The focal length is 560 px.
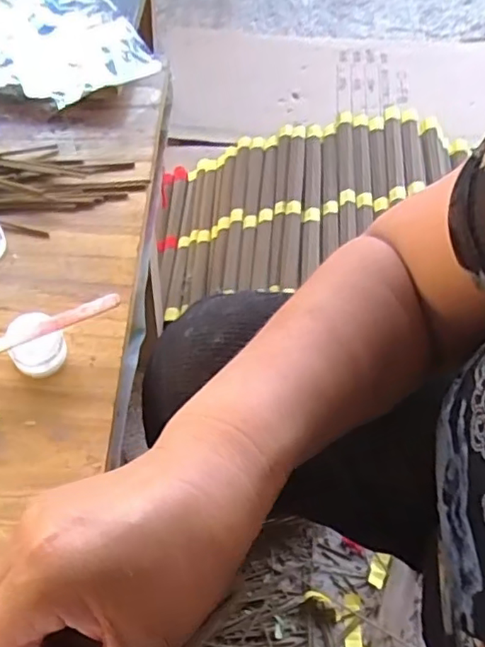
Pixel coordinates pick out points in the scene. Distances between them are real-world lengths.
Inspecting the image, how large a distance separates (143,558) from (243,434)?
0.062 m

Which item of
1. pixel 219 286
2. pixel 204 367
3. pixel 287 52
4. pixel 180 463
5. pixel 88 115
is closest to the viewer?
pixel 180 463

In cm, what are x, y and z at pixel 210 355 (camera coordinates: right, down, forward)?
(-2.2, 2.4, 35.5)

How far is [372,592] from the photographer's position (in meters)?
0.695

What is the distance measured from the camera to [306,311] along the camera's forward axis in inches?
10.78

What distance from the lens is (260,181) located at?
0.905m

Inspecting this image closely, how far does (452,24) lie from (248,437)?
1337 mm

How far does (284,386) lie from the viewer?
225 mm

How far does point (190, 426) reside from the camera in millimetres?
208

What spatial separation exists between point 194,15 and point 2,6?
2.868ft

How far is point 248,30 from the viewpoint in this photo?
130.6 cm

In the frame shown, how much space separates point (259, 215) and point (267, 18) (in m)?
0.651

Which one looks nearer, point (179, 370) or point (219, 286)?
point (179, 370)

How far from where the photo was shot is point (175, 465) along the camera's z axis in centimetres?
18.9

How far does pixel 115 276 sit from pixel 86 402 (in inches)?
4.04

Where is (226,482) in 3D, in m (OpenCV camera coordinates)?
(-0.006, 0.055, 0.185)

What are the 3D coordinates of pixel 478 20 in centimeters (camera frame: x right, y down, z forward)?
(44.2, -55.4, 135.2)

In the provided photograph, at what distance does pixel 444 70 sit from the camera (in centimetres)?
124.3

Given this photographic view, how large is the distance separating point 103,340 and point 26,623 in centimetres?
25.6

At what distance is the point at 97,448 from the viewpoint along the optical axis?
0.343 metres

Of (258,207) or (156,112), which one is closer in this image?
(156,112)

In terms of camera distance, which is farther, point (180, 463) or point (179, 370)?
point (179, 370)

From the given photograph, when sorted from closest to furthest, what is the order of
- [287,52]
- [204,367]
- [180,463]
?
[180,463], [204,367], [287,52]
